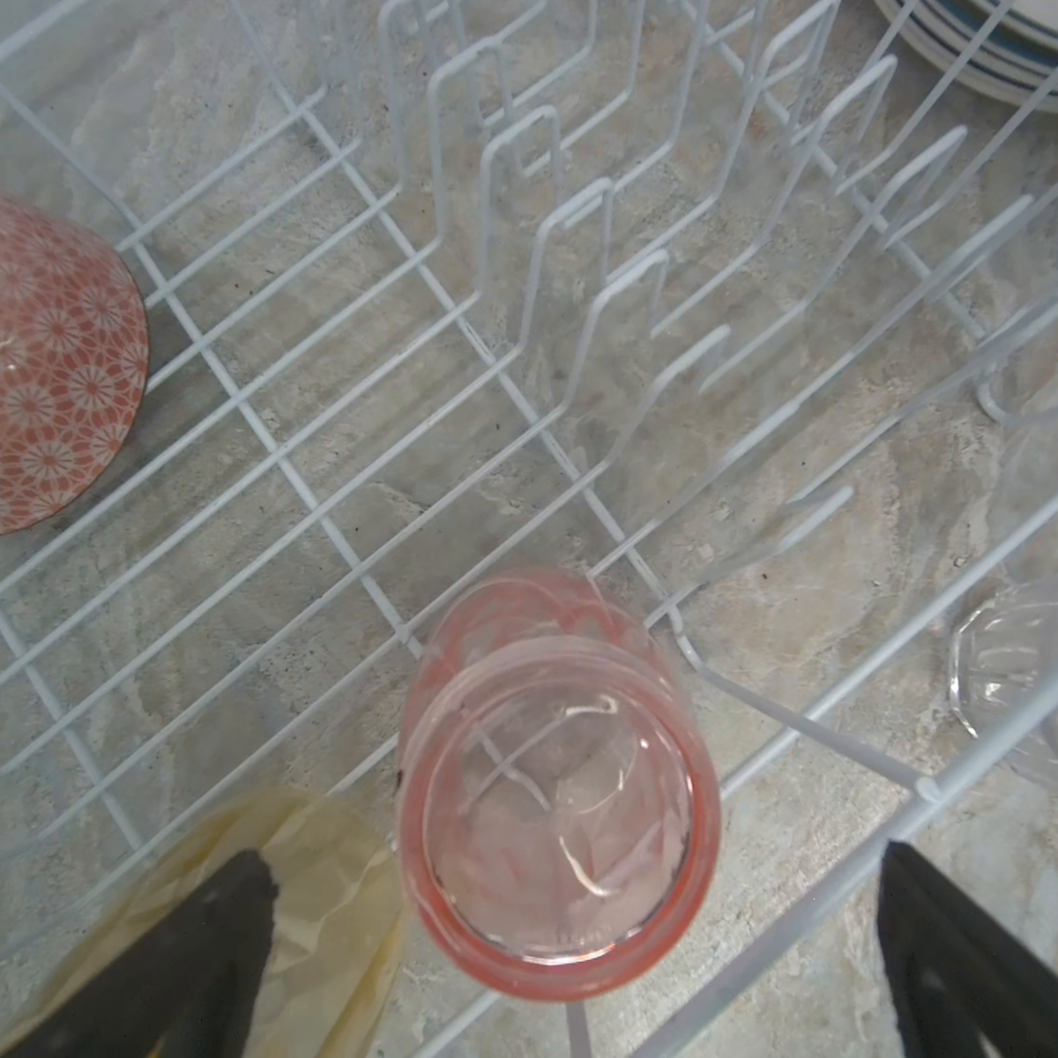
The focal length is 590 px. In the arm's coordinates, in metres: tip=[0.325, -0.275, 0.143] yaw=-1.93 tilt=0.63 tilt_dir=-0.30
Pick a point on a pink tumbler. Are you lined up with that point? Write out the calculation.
Pink tumbler: pixel (555, 780)
Going straight down, the gripper lands at: (561, 845)
Gap right in the picture ≈ -0.001 m
Gap up in the picture ≈ 0.011 m
Picture right, in the arm's axes = (cos(yaw), sin(yaw)) = (cos(-1.93), sin(-1.93)) = (-0.352, -0.936)
Picture up, in the arm's axes = (-sin(yaw), cos(yaw)) = (0.936, -0.352)
Move = gap right × picture right + gap up × picture up = -0.001 × (-0.352, -0.936) + 0.011 × (0.936, -0.352) = (0.011, -0.003) m
Goal = tip + move = (0.325, -0.275) + (0.011, -0.003) = (0.336, -0.278) m
Length of the move = √(0.011² + (-0.003)²) = 0.011 m
Lined up (within 0.02 m)? 0.011 < 0.02, so yes
